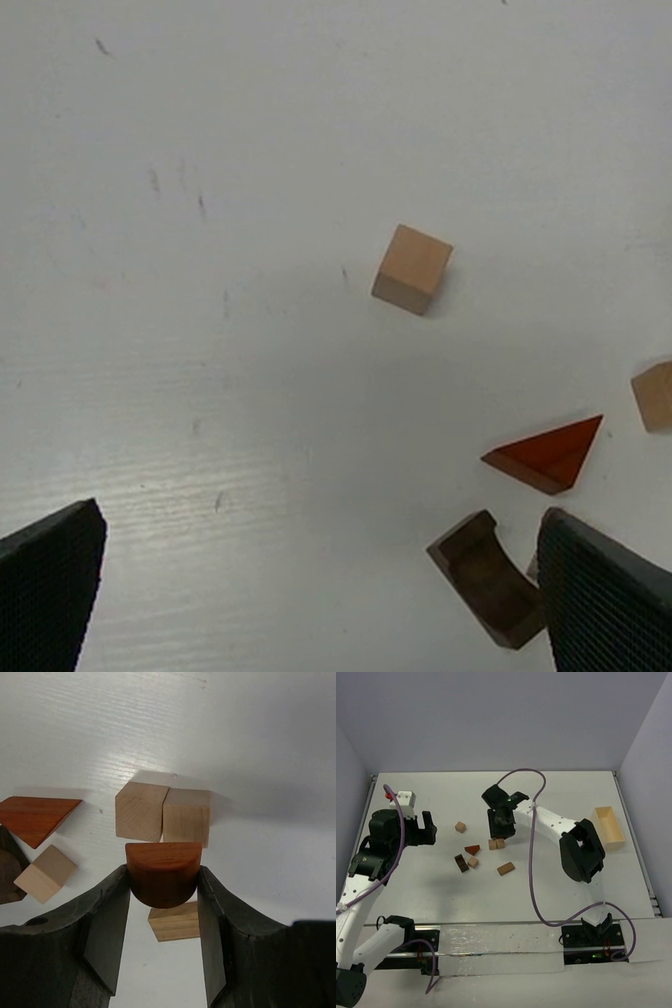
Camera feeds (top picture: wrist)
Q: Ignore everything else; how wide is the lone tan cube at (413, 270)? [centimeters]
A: around 3.1 cm
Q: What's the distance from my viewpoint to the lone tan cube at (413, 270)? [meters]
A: around 0.375 m
